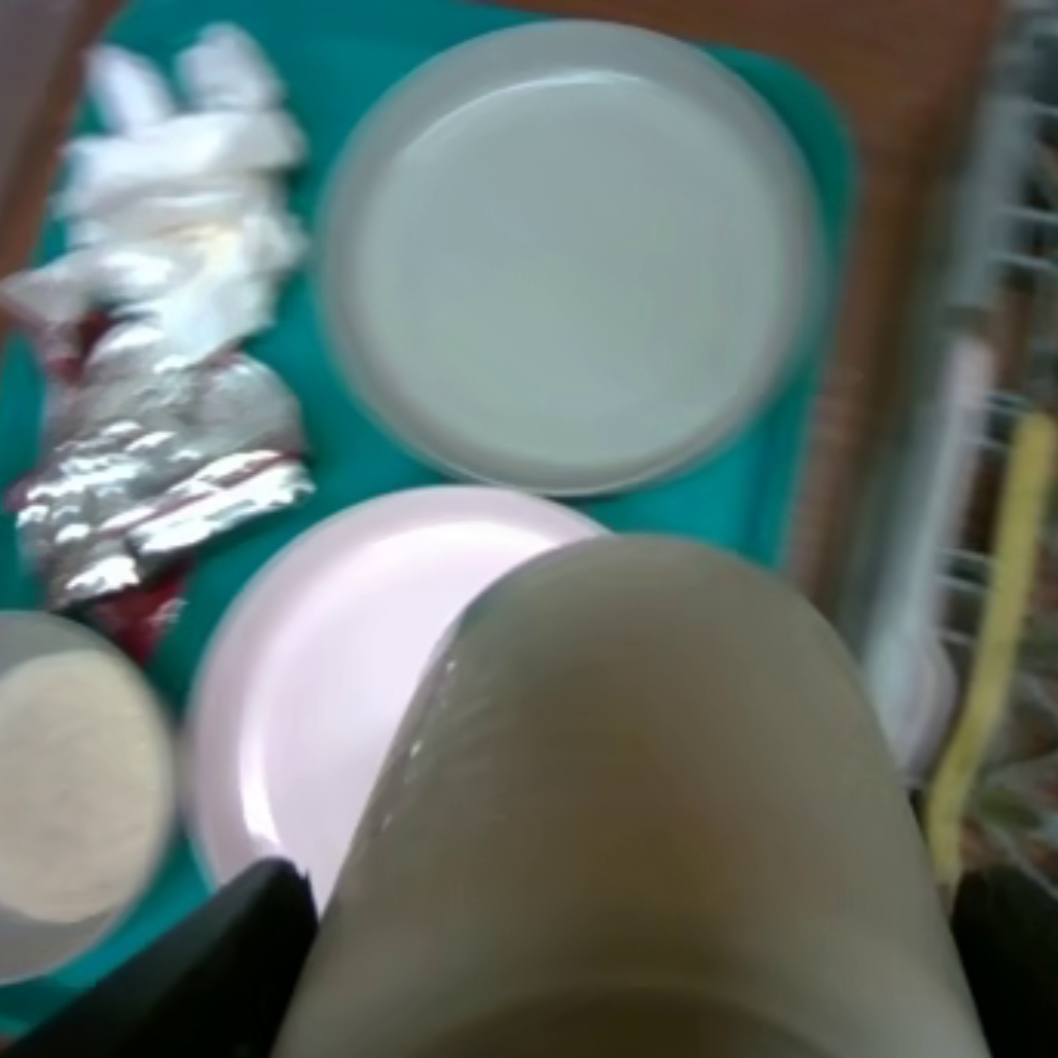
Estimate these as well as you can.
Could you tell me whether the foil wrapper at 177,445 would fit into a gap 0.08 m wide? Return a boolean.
False

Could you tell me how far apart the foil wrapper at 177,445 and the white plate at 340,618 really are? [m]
~0.084 m.

